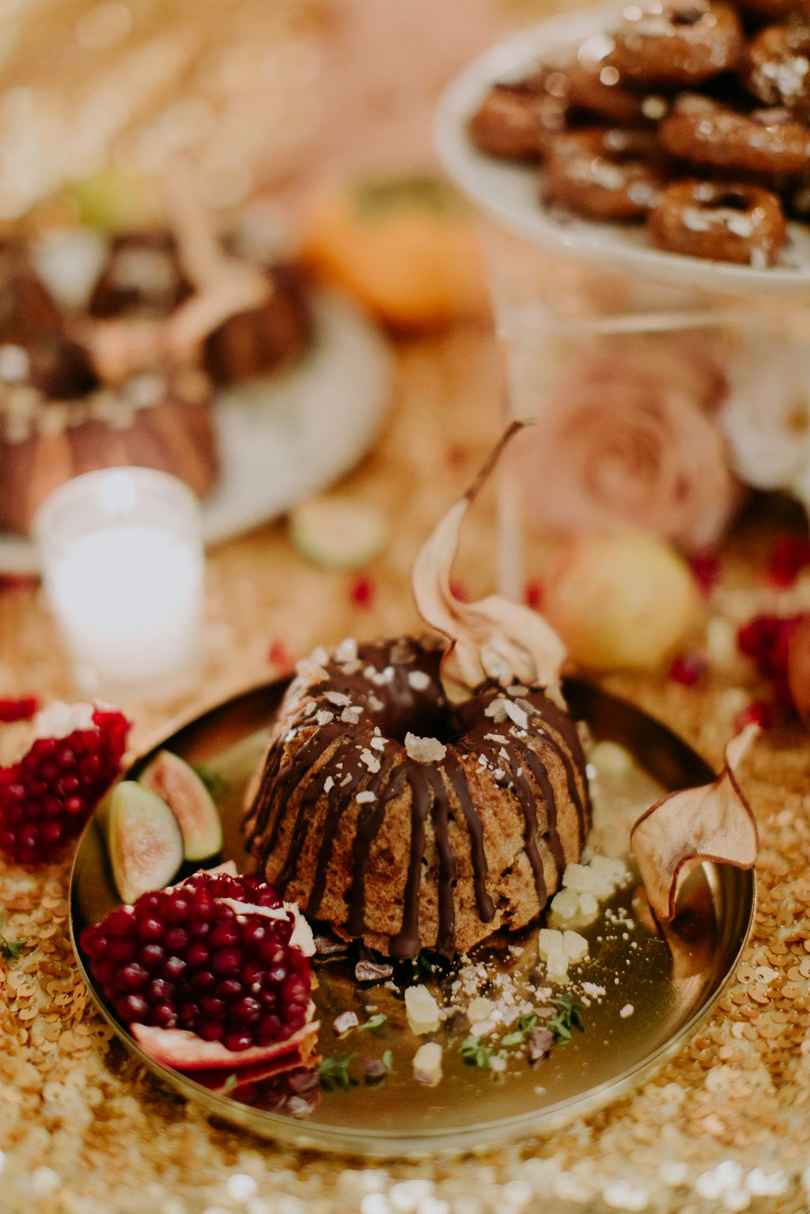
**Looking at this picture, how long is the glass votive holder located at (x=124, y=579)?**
It's about 3.1 inches long.

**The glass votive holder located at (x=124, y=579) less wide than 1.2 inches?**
No.

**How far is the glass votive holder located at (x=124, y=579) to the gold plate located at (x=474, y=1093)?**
9.1 inches or so.

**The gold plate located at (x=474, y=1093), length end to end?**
around 6.7 inches

